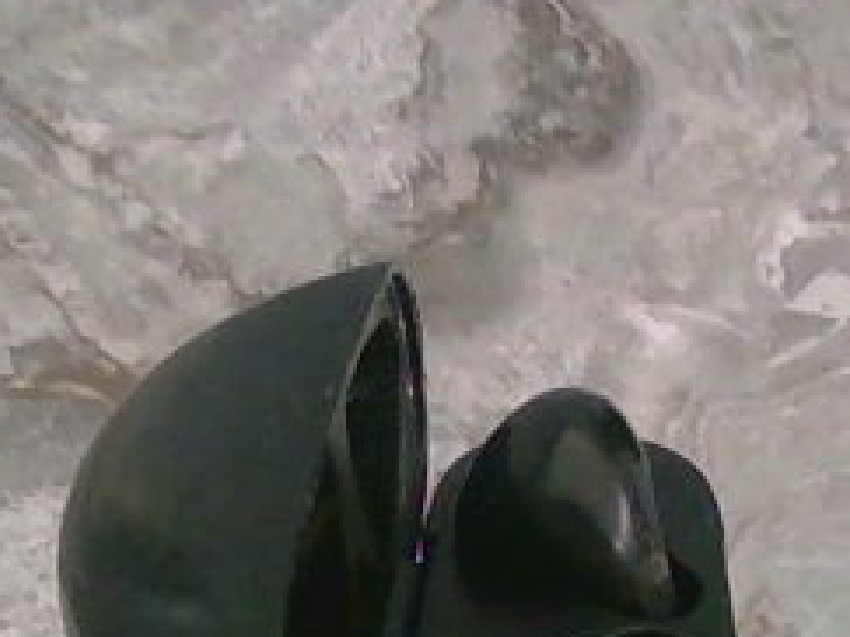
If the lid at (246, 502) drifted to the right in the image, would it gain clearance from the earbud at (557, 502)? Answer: no
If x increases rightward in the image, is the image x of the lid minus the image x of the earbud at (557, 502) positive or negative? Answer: negative
